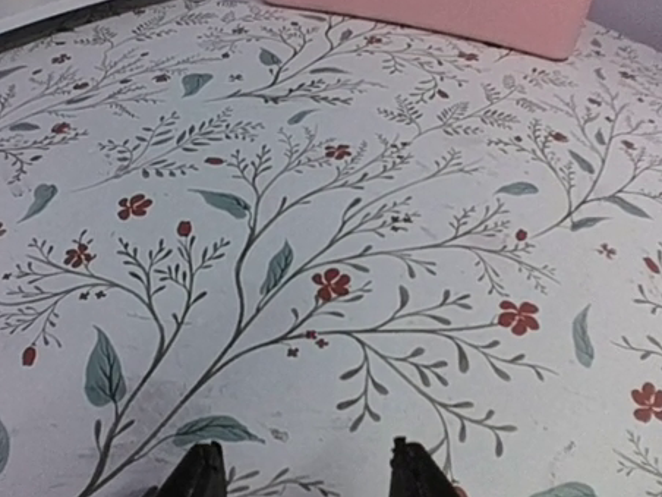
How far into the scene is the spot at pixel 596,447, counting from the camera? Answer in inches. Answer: 5.7
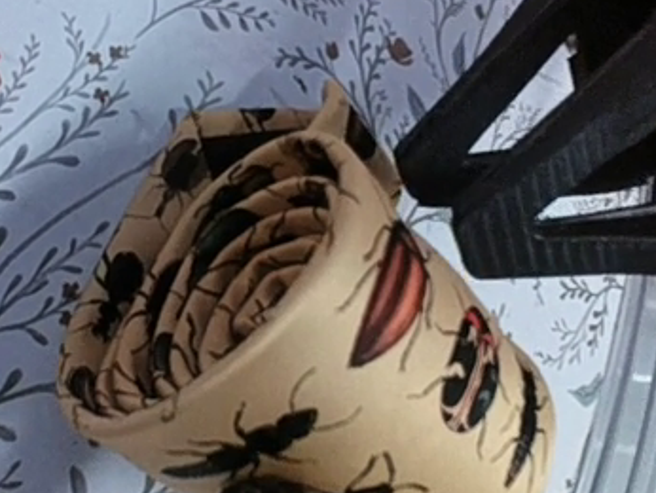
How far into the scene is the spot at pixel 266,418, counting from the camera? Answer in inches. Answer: 3.3
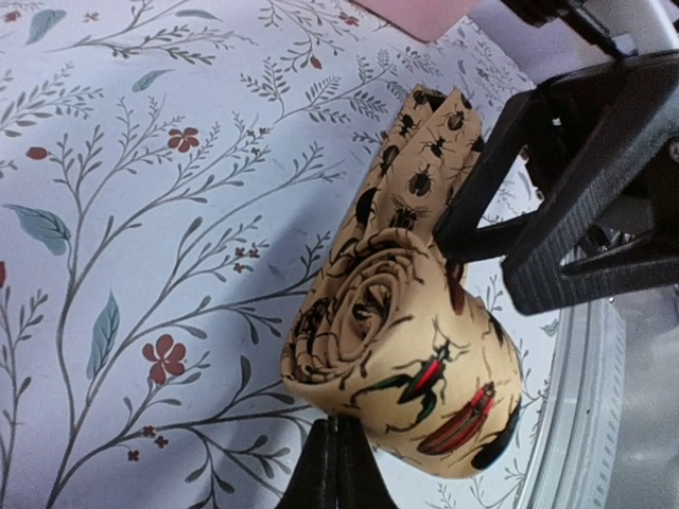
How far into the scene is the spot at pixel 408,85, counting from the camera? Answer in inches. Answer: 9.3
